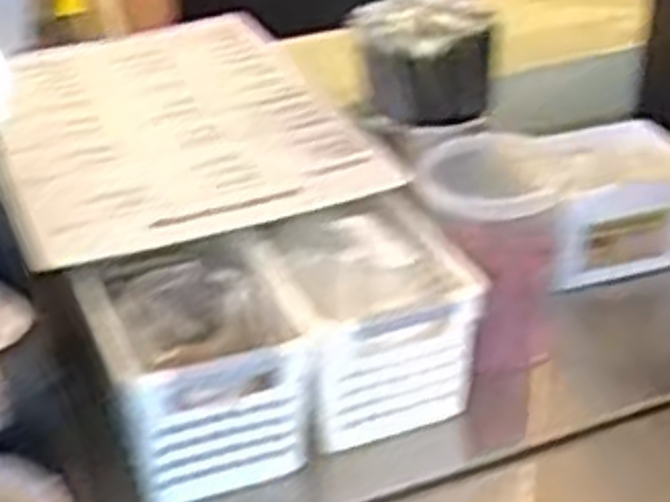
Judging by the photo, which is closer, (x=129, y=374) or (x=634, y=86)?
(x=129, y=374)

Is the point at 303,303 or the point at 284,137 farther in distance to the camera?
the point at 284,137

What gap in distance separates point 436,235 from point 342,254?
86 mm

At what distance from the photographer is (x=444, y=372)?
2.998 ft

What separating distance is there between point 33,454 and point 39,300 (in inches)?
3.85

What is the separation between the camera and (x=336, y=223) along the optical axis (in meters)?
0.952

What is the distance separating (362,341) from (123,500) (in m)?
0.194

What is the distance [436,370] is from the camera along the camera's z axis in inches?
35.74

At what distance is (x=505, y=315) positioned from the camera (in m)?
1.010

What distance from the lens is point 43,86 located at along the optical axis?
113.9cm

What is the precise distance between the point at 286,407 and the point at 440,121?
29.0 centimetres

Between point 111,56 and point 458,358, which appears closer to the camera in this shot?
point 458,358

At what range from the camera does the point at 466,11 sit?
3.261 ft

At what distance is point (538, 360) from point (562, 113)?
37.7 cm

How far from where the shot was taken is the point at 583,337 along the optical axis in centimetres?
108.3

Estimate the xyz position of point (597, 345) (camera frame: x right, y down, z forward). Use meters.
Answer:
(0.237, 0.086, 1.094)

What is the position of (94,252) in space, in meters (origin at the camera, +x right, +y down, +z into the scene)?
(-0.182, 0.001, 0.927)

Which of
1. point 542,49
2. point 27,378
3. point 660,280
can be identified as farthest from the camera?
point 542,49

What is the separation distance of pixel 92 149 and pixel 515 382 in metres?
0.414

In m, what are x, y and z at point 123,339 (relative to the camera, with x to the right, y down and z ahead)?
(-0.145, 0.061, 0.841)

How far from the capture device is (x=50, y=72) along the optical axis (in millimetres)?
1157

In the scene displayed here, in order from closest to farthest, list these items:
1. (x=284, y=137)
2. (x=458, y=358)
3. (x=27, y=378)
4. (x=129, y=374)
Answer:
(x=27, y=378) → (x=129, y=374) → (x=458, y=358) → (x=284, y=137)

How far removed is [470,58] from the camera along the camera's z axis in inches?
38.97
